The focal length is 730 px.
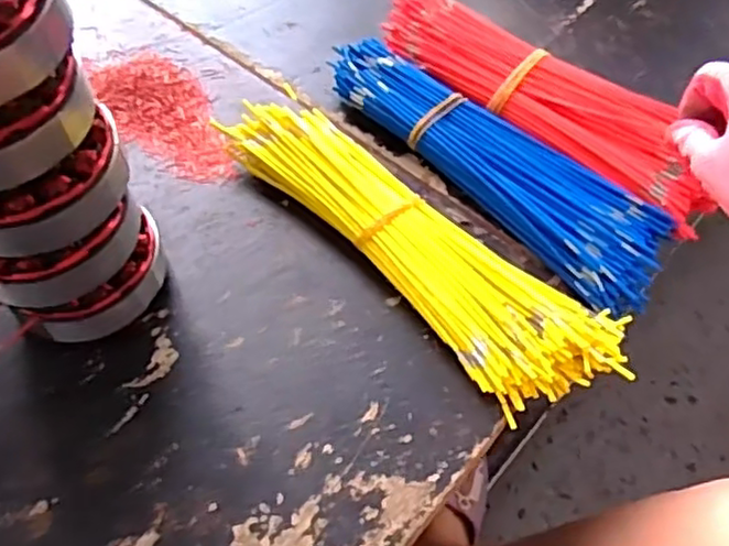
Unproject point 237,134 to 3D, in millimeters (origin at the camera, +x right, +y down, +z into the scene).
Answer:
(-80, -87, 465)

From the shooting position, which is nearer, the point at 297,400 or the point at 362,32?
the point at 297,400

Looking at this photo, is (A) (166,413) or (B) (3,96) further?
(A) (166,413)

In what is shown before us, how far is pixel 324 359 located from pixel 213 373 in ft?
0.201

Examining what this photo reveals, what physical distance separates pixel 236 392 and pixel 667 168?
0.289 meters

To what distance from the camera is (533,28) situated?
22.10 inches

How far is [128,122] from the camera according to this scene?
49.8cm

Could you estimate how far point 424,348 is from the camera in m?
0.410

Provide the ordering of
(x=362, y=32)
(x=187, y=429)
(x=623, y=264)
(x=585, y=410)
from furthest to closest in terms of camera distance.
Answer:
1. (x=585, y=410)
2. (x=362, y=32)
3. (x=623, y=264)
4. (x=187, y=429)

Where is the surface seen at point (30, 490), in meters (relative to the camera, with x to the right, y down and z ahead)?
(-0.166, 0.108, 0.365)

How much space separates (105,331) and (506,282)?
219mm

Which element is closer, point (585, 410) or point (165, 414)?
point (165, 414)

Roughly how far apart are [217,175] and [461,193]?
158 mm

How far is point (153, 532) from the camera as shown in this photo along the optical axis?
0.351 meters

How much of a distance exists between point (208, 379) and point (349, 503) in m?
0.103

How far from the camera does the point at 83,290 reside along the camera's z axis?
381 mm

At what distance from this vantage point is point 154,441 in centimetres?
37.9

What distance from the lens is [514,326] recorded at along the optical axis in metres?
0.391

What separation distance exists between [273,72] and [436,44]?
0.386ft

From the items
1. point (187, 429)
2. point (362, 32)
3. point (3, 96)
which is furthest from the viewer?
point (362, 32)

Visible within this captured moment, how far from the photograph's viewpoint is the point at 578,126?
47.2 cm

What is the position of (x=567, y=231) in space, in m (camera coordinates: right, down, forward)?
(0.120, -0.024, 0.435)

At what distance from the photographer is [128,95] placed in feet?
1.668
